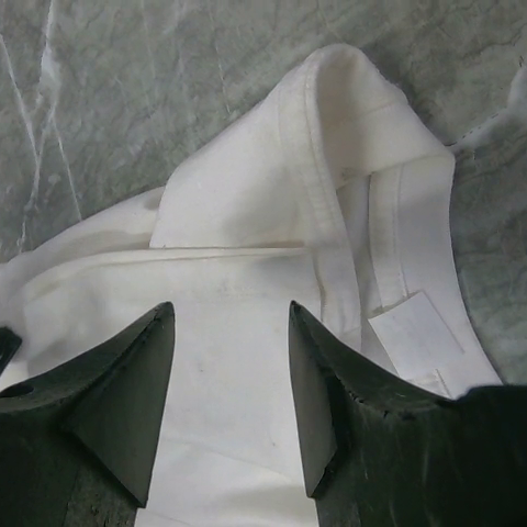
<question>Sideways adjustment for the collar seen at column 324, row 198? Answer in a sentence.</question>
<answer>Seen from the wrist camera, the collar seen at column 324, row 198 is offset from the fingertips by 3.2 cm right.</answer>
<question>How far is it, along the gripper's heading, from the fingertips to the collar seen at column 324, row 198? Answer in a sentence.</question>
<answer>The axial distance from the jaws to the collar seen at column 324, row 198 is 2.9 cm.</answer>
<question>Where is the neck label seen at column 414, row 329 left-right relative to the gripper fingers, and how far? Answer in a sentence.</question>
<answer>The TCP must translate sideways to align with the neck label seen at column 414, row 329, by 7.3 cm right.</answer>
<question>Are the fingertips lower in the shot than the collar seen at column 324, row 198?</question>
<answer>Yes.</answer>
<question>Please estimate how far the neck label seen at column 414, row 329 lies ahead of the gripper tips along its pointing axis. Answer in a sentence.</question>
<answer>Only counting the approach direction, the neck label seen at column 414, row 329 is forward of the fingertip plane by 0.8 cm.</answer>
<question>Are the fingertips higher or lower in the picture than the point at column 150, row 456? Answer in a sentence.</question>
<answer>The fingertips are higher in the picture.</answer>
